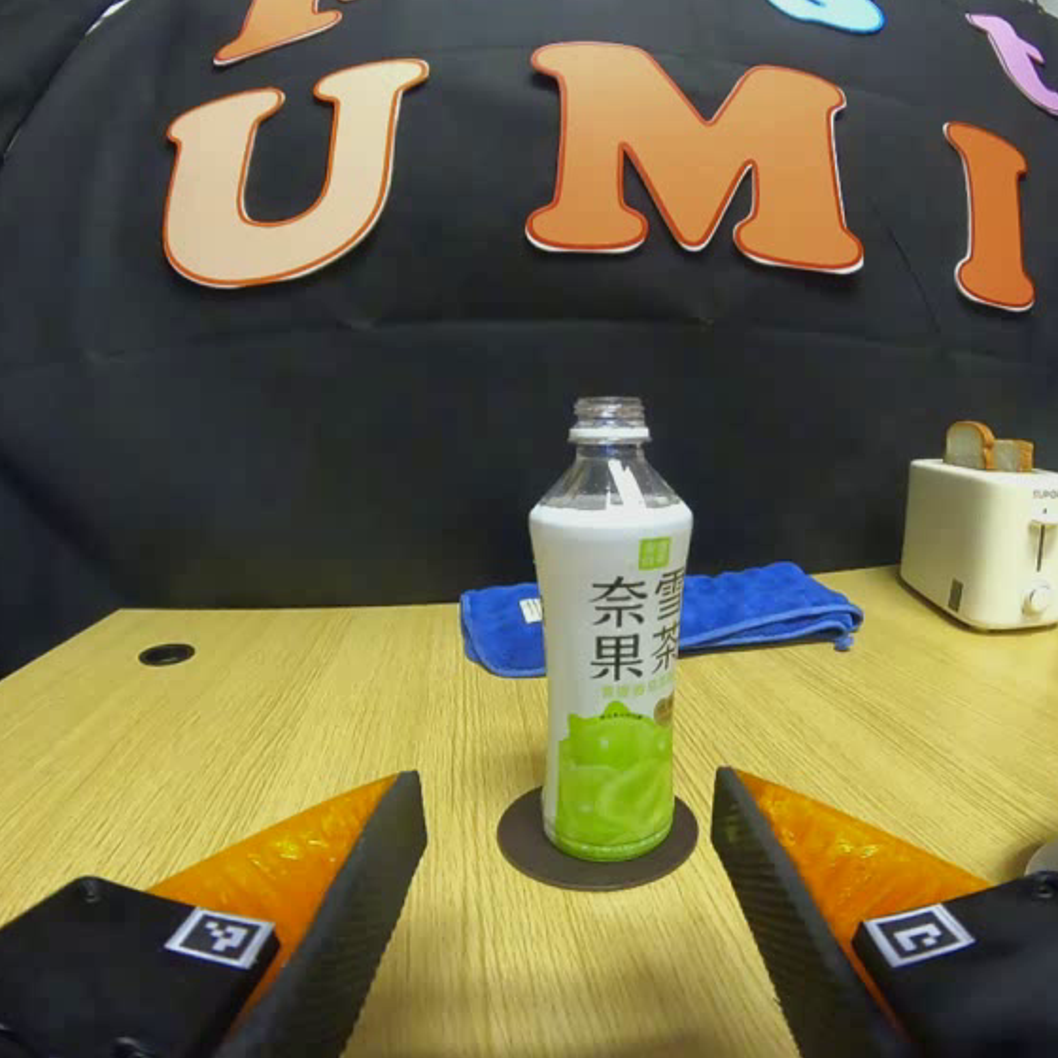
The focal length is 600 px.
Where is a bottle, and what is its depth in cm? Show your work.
Location: (609, 520)
Opposite edges: (543, 629), (679, 629)
Span in pixels = 679 - 543 = 136 px
True span ≈ 4.6 cm
Depth = focal length · true span / span in pixels = 600 · 4.6 / 136 = 20.3 cm
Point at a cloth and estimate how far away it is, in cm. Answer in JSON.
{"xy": [760, 605], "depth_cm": 49.8}
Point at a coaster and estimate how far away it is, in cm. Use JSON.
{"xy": [533, 856], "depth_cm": 22.1}
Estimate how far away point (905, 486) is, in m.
0.621
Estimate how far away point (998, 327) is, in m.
0.528
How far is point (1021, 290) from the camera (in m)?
0.508
